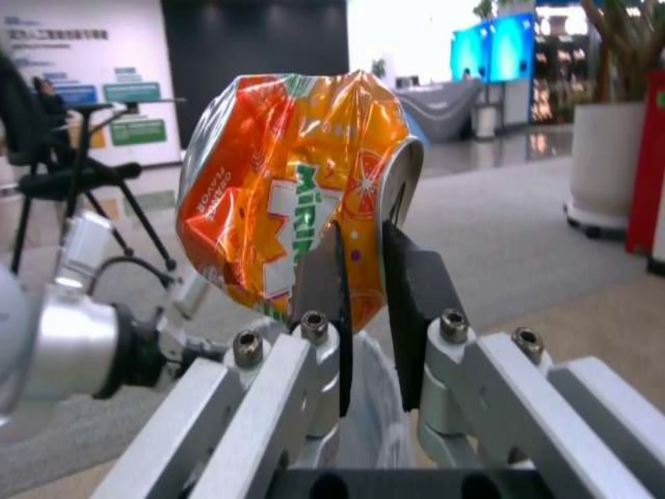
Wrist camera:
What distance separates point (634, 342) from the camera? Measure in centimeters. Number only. 99.6
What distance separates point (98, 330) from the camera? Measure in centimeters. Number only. 30.2
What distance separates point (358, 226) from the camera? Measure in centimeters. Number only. 12.9
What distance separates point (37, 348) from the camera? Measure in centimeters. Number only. 26.9
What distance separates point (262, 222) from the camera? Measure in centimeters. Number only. 14.3
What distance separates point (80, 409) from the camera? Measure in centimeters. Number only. 89.8
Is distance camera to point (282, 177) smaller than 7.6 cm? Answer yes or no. no
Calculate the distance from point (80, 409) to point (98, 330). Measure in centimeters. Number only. 80.7
